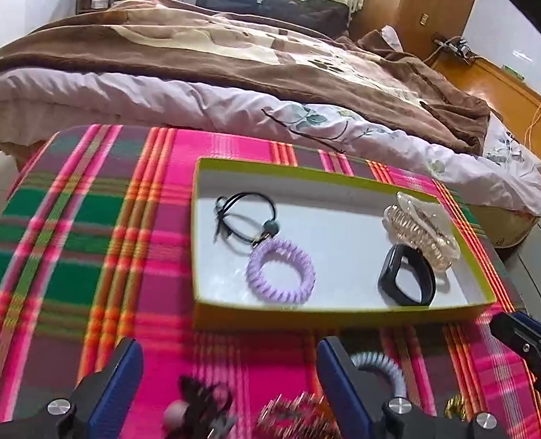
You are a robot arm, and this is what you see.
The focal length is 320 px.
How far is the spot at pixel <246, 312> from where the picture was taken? The camera is 177 mm from the spot at pixel <246, 312>.
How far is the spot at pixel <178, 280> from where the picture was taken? The camera is 213 mm from the spot at pixel <178, 280>.
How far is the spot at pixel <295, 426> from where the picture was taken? The camera is 150 mm from the spot at pixel <295, 426>.
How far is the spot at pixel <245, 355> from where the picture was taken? The camera is 185 mm from the spot at pixel <245, 355>.
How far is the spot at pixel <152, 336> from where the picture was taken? The camera is 176 mm from the spot at pixel <152, 336>.
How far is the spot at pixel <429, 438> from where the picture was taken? The camera is 60 mm from the spot at pixel <429, 438>.
